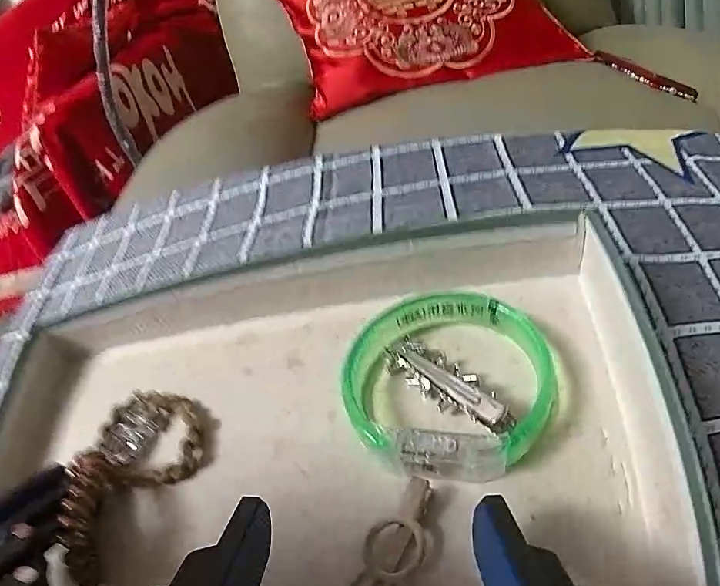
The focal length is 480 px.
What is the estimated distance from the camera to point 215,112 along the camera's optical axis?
647mm

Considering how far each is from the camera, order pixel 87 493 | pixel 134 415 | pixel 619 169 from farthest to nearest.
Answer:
1. pixel 619 169
2. pixel 134 415
3. pixel 87 493

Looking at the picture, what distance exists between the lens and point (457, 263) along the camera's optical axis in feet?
0.63

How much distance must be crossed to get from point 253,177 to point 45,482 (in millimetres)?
244

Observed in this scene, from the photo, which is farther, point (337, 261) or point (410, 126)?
point (410, 126)

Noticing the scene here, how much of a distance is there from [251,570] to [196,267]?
0.22 metres

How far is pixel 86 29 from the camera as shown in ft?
2.56

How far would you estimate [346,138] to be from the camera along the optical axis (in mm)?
586

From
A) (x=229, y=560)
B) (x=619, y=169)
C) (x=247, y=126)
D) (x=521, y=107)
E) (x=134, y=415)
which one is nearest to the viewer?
(x=229, y=560)

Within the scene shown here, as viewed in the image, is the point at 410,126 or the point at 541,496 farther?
the point at 410,126

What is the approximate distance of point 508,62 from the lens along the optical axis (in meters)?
0.59

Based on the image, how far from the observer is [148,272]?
0.29m

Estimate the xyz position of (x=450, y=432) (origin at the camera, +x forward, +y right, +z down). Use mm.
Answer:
(140, 28, 43)

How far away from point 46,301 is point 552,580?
37.8 centimetres

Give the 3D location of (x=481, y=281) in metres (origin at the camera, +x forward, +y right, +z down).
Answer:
(0.195, 0.051, -0.006)

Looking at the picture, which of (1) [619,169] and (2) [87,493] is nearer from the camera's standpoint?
(2) [87,493]

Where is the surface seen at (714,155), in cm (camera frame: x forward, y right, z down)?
(23.3, 22.2, -10.2)

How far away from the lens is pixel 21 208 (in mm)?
670

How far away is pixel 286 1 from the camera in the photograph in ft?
2.33

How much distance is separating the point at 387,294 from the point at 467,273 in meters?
0.04

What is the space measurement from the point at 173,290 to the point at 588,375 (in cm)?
18.1

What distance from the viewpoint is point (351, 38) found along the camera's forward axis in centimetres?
62.6
